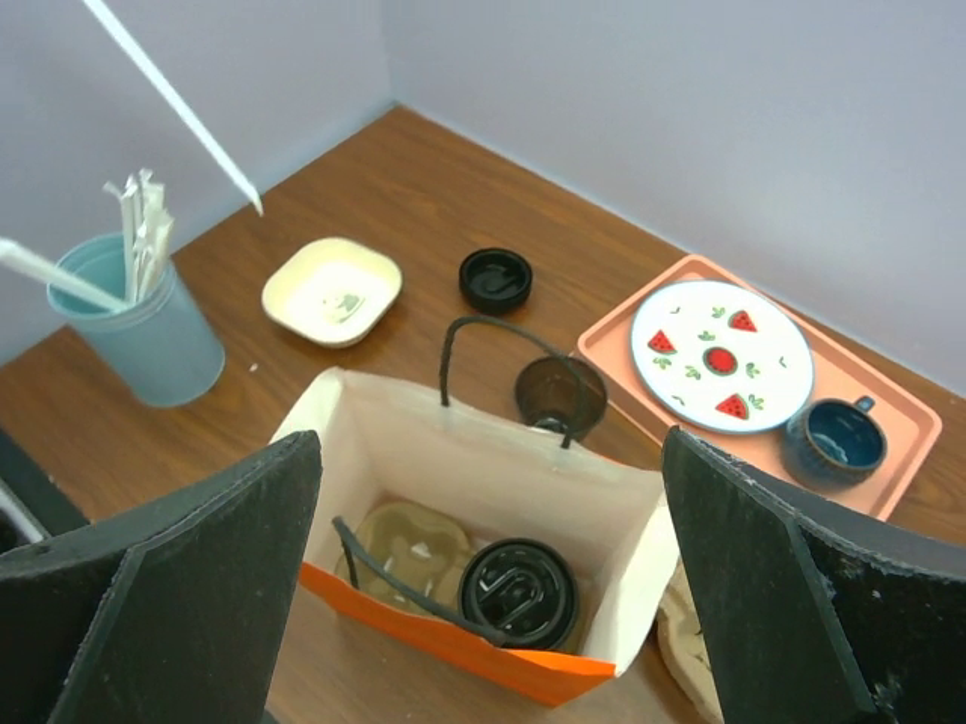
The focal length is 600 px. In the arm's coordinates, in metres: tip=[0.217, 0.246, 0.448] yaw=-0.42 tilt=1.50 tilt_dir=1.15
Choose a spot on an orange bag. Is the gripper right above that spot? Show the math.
Orange bag: pixel (504, 478)
Going straight down, the gripper lands at: (481, 690)
Error right in the image ≈ 0.014 m
Error up in the image ≈ 0.111 m
Image right, in the arm's axes = (cos(yaw), sin(yaw)) = (cos(-0.42), sin(-0.42)) = (0.913, -0.408)
Image up, in the arm's axes = (-sin(yaw), cos(yaw)) = (0.408, 0.913)
Move = error right * image right + error up * image up = 0.014 * (0.913, -0.408) + 0.111 * (0.408, 0.913) = (0.058, 0.096) m
New position = tip + move = (0.217, 0.246) + (0.058, 0.096) = (0.275, 0.342) m
Length of the move = sqrt(0.058^2 + 0.096^2) = 0.112 m
Lined up (within 0.02 m)? 0.112 >= 0.02, so no
